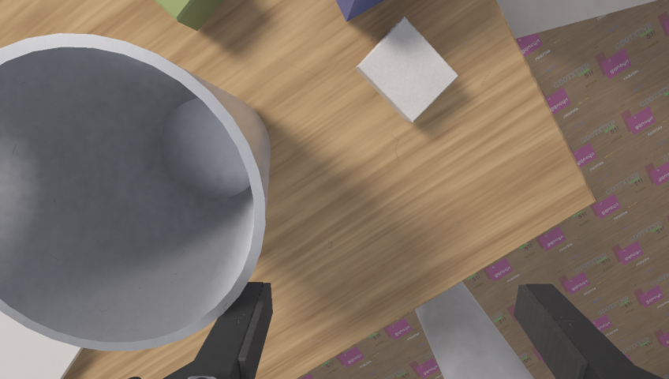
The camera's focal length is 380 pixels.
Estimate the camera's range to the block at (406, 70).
~18.1 cm
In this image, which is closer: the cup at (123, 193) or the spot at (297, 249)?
the cup at (123, 193)
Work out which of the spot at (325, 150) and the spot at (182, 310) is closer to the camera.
the spot at (182, 310)
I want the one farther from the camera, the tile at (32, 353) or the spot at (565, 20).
the spot at (565, 20)
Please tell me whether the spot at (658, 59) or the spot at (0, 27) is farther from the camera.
the spot at (658, 59)
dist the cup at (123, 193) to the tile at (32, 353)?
~14.0 cm
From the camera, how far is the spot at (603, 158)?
~100.5 cm
